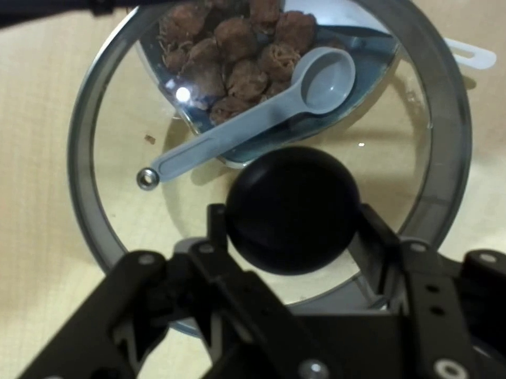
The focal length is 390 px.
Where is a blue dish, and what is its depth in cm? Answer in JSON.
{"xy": [273, 139], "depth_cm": 27.9}
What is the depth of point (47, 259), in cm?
31.4
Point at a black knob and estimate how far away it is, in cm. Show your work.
Pixel: (293, 210)
Opposite edges: (225, 220), (360, 201)
Span in pixels = √((360 − 225)² + (220 − 201)²) = 136 px
Physical span ≈ 5.3 cm
Distance from the camera = focal length × physical span ÷ span in pixels = 390 × 5.3 ÷ 136 = 15.2 cm
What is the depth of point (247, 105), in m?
0.272
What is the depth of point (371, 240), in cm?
14.3
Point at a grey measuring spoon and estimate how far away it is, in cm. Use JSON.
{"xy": [244, 125], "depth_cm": 26.2}
